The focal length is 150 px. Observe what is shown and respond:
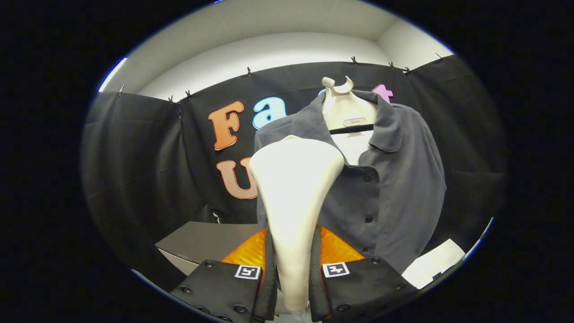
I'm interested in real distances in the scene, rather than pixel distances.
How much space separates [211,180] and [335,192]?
44.50 inches

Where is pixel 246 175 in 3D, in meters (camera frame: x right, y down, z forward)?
(-0.326, 0.070, 1.053)

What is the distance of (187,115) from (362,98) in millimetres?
1306

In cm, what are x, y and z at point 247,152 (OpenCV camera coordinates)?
(-30.9, -12.4, 101.5)

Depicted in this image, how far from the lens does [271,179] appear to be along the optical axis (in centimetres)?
13.5

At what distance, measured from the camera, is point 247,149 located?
1012 mm

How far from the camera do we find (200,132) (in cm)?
101.6

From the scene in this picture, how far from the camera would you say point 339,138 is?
0.943 feet

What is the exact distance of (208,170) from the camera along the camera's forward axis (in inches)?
43.01

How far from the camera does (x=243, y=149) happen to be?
1014mm

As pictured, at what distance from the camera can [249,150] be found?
3.320 feet

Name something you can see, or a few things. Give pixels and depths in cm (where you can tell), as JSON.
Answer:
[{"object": "grey shirt", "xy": [394, 179], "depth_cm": 25.0}, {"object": "white sheet", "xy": [432, 262]}, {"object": "garment steamer", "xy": [293, 197], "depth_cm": 12.3}, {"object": "black cloth wall", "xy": [134, 170]}, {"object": "pale hanger form", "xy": [344, 112]}, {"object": "grey box", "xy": [202, 242], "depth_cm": 46.5}]

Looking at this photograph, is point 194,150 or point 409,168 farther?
point 194,150

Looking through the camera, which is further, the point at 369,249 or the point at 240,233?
the point at 240,233

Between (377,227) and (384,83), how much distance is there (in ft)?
3.911

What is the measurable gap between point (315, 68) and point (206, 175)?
129.9 centimetres

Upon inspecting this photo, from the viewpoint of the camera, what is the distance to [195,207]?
101.3 centimetres

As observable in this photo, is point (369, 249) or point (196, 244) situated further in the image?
point (196, 244)
